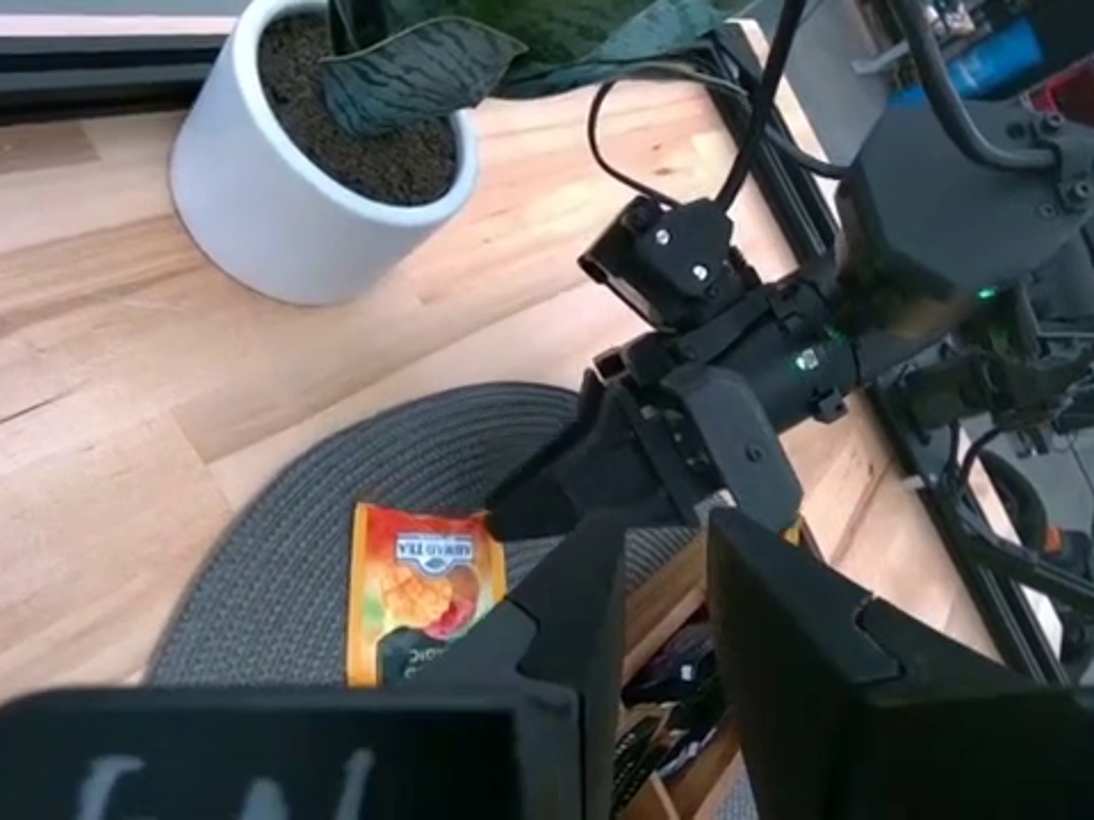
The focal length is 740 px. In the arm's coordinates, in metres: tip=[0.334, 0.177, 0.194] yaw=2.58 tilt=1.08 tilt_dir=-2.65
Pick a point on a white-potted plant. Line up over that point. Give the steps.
White-potted plant: pixel (324, 160)
Where the gripper would land: (214, 703)
Error right in the image ≈ -0.031 m (as if seen from straight overhead; perspective puts the point's pixel right of the landing spot)
Error up in the image ≈ 0.160 m
Image right, in the arm's axes = (cos(yaw), sin(yaw)) = (cos(2.58), sin(2.58)) = (-0.846, 0.533)
Image up, in the arm's axes = (-sin(yaw), cos(yaw)) = (-0.533, -0.846)
Move = error right × image right + error up × image up = -0.031 × (-0.846, 0.533) + 0.160 × (-0.533, -0.846) = (-0.059, -0.152) m
Target = tip + move = (0.334, 0.177) + (-0.059, -0.152) = (0.275, 0.025) m
Distance to move = √((-0.059)² + (-0.152)²) = 0.163 m
Already lined up (within 0.02 m)? 0.163 ≥ 0.02, so no
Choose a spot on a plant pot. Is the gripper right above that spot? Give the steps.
Plant pot: pixel (308, 240)
Where the gripper would land: (214, 703)
Error right in the image ≈ -0.022 m (as if seen from straight overhead; perspective puts the point's pixel right of the landing spot)
Error up in the image ≈ 0.147 m
Image right, in the arm's axes = (cos(yaw), sin(yaw)) = (cos(2.58), sin(2.58)) = (-0.846, 0.533)
Image up, in the arm's axes = (-sin(yaw), cos(yaw)) = (-0.533, -0.846)
Move = error right × image right + error up × image up = -0.022 × (-0.846, 0.533) + 0.147 × (-0.533, -0.846) = (-0.060, -0.136) m
Target = tip + move = (0.334, 0.177) + (-0.060, -0.136) = (0.274, 0.041) m
Distance to move = √((-0.060)² + (-0.136)²) = 0.149 m
Lined up (within 0.02 m)? 0.149 ≥ 0.02, so no
